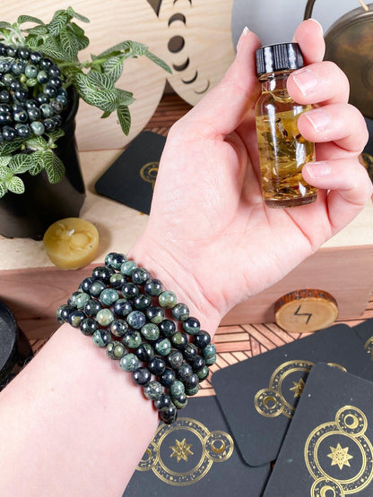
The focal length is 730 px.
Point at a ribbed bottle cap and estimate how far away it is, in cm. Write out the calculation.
Pixel: (278, 57)
Endpoints: (256, 62), (301, 53)
Span in the image = √((301 - 256)² + (62 - 53)²) = 46 px
True span ≈ 2.1 cm
Depth = focal length · true span / span in the image = 730 · 2.1 / 46 = 33.3 cm
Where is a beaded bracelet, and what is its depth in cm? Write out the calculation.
Pixel: (143, 331)
Endpoints: (91, 276), (196, 392)
Span in the image = √((196 - 91)² + (392 - 276)²) = 156 px
True span ≈ 7.2 cm
Depth = focal length · true span / span in the image = 730 · 7.2 / 156 = 33.7 cm
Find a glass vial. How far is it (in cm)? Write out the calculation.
Pixel: (281, 129)
Endpoints: (275, 45), (288, 206)
Span in the image = √((288 - 275)² + (206 - 45)²) = 162 px
True span ≈ 7.7 cm
Depth = focal length · true span / span in the image = 730 · 7.7 / 162 = 34.7 cm
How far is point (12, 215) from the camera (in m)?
0.408
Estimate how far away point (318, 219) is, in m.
0.377
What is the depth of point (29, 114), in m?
0.351
